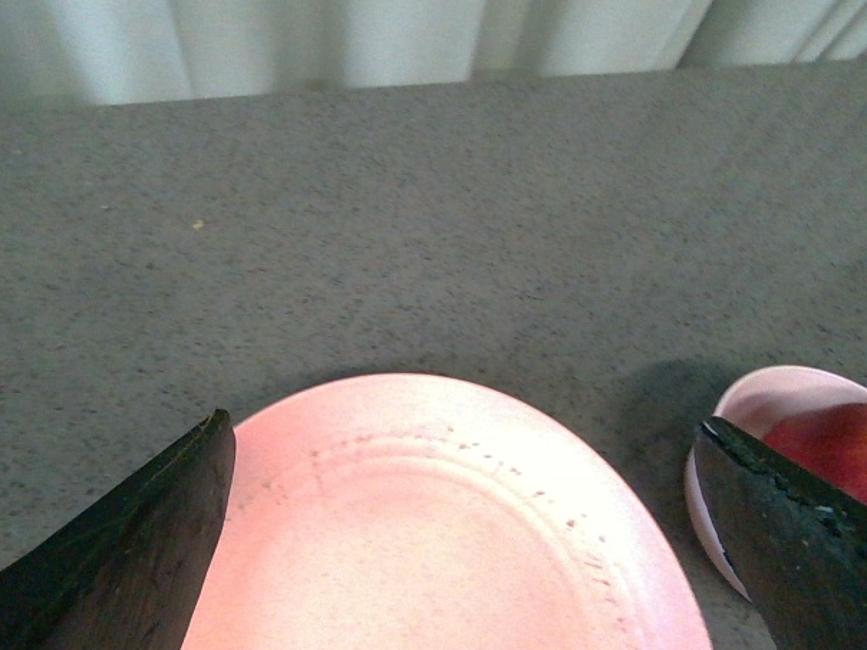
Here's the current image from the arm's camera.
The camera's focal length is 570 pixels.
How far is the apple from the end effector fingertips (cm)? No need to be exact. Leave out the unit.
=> 22
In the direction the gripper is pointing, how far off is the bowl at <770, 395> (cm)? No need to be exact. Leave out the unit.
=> 15
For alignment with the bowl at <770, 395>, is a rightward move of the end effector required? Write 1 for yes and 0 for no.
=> 1
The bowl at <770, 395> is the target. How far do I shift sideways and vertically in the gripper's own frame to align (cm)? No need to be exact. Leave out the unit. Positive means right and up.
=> (17, -11)
